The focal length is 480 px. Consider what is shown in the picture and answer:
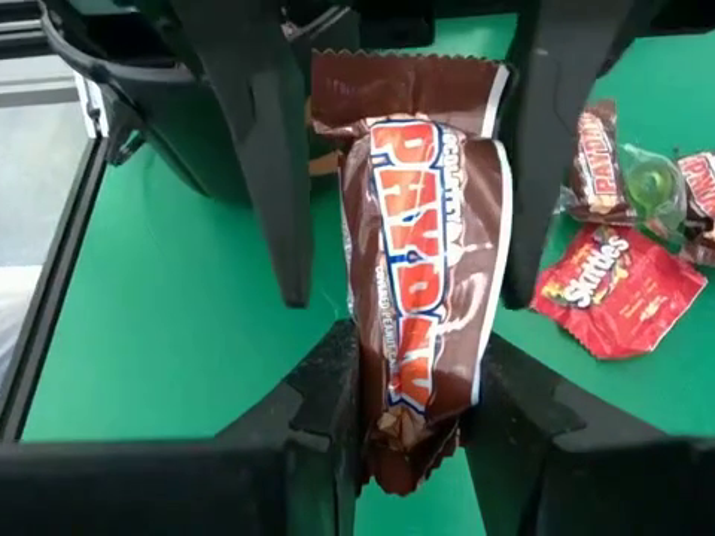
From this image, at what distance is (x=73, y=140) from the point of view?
5.051 feet

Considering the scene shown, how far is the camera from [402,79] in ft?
0.315

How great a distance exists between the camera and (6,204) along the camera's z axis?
1447 mm

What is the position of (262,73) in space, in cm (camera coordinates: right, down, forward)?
(-2.0, -4.0, 10.0)

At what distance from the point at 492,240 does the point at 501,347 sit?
0.066 feet

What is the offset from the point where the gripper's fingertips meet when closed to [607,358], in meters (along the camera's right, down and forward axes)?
(0.121, 0.029, 0.146)

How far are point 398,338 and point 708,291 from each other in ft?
0.867

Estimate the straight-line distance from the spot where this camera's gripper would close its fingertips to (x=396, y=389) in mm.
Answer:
24

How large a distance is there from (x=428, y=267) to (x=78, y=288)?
30.1cm

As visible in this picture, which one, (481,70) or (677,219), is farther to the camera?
(677,219)

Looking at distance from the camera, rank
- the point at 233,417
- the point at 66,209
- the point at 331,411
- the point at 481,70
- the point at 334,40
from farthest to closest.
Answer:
the point at 66,209 → the point at 233,417 → the point at 334,40 → the point at 481,70 → the point at 331,411

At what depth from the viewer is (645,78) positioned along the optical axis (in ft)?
1.142

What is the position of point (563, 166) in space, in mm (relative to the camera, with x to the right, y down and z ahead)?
(43, -21, 101)

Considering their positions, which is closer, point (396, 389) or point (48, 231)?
point (396, 389)

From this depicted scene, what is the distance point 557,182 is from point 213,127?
0.571 feet

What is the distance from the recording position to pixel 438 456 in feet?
0.296

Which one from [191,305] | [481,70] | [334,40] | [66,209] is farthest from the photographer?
[66,209]

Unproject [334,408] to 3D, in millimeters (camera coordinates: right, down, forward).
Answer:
(-3, 19, 67)

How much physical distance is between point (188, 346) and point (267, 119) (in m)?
0.218

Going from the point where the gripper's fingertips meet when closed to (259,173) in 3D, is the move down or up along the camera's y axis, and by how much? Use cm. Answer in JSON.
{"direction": "up", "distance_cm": 3.8}

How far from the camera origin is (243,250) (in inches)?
12.40

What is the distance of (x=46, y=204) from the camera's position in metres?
1.427

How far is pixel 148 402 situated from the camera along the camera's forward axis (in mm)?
275

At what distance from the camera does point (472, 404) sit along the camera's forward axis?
3.40 inches

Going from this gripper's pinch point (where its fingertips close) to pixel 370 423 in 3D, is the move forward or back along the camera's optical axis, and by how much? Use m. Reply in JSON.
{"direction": "back", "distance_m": 0.021}

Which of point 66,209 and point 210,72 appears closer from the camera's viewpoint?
point 210,72

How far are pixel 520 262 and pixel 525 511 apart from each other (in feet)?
0.168
